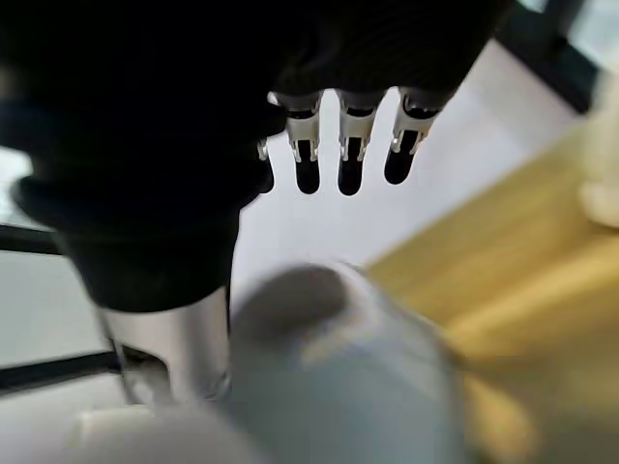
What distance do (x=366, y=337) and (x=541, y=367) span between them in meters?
0.066

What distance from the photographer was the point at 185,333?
0.061 m

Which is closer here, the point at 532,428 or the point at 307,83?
the point at 307,83

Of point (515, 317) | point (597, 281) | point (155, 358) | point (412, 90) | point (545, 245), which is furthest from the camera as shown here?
point (545, 245)

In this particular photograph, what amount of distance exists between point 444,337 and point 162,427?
0.451 feet

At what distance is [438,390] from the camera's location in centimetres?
11.3

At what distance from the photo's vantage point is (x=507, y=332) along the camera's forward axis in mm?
129

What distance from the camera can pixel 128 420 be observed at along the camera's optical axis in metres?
0.158

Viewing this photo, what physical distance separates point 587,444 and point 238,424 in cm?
16.2

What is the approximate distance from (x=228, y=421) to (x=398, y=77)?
0.113 meters

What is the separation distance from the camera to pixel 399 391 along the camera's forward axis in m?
0.109

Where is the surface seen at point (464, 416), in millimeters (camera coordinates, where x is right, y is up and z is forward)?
(61, -61, 109)

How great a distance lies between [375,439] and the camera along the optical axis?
0.314 ft

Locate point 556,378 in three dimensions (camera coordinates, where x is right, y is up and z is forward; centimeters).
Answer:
(9.5, -4.8, 11.0)

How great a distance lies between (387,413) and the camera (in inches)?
4.04

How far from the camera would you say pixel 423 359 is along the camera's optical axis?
0.118 metres

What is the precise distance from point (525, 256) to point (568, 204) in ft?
0.140

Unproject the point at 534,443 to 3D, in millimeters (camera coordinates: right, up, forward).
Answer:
(82, -67, 103)

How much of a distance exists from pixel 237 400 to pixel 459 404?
0.270ft

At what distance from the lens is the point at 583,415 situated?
0.143m

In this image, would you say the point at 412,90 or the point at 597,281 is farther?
the point at 597,281

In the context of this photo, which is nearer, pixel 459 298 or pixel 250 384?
pixel 250 384

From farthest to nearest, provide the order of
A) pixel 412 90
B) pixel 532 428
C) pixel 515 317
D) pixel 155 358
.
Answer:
pixel 515 317, pixel 532 428, pixel 412 90, pixel 155 358
